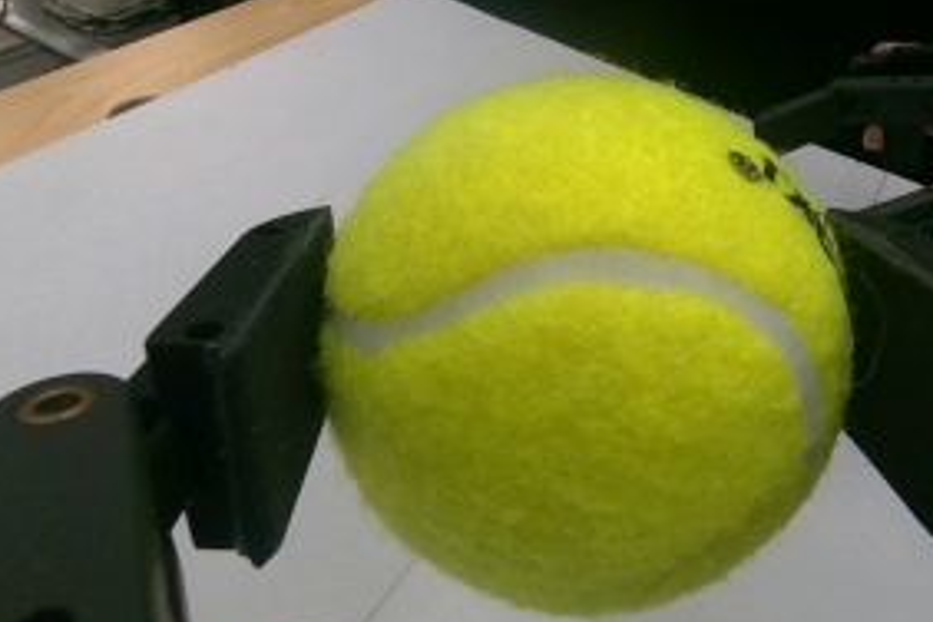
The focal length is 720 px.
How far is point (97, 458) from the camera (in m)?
0.07
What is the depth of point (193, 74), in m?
0.49
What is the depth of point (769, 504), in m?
0.09
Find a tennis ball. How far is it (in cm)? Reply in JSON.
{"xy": [583, 335], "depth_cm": 7.7}
